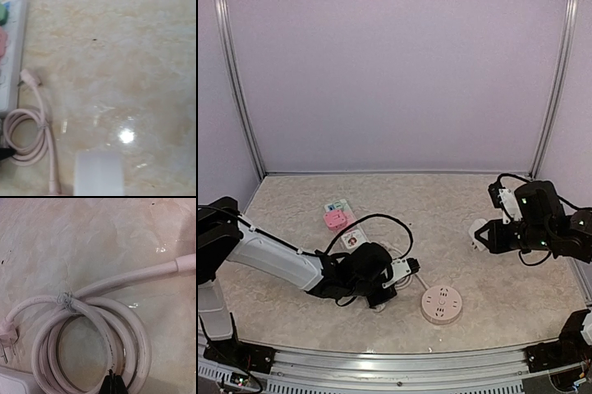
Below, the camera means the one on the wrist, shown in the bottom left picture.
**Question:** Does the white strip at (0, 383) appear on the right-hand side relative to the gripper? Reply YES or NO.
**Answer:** NO

